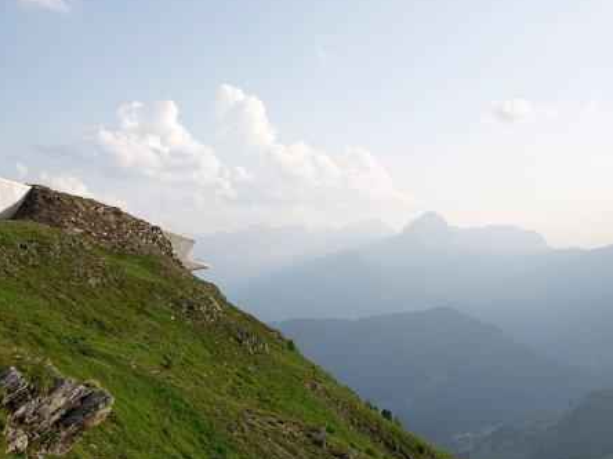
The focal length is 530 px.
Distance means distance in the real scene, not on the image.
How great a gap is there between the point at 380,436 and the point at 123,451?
36.4 metres

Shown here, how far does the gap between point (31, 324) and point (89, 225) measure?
33716 millimetres

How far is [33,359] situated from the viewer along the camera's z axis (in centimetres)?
1994

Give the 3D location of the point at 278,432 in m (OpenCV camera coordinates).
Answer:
(-2.15, 15.19, 38.84)

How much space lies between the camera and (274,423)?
40.2 m

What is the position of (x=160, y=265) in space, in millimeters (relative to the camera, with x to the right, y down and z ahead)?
(-18043, 4463, 63949)

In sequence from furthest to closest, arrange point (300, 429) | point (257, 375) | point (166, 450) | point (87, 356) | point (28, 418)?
point (257, 375), point (300, 429), point (87, 356), point (166, 450), point (28, 418)

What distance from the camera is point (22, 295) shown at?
39.7 m

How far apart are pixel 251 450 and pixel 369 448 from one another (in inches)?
753

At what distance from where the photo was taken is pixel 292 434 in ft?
131

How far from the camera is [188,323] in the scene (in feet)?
172

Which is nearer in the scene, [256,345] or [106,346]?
[106,346]

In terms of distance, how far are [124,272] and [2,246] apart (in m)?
12.5

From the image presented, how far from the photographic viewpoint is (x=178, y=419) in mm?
32198

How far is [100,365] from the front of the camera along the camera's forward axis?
32.3 m

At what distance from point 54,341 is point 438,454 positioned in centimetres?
4558

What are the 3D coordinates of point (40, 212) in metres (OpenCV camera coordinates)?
(-32.52, -2.01, 62.59)

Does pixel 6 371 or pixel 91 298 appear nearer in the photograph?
pixel 6 371

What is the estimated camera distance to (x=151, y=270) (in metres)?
61.2

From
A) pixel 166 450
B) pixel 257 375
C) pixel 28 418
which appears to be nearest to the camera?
pixel 28 418

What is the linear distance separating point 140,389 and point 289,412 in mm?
16755

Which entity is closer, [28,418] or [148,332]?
[28,418]

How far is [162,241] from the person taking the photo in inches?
3028
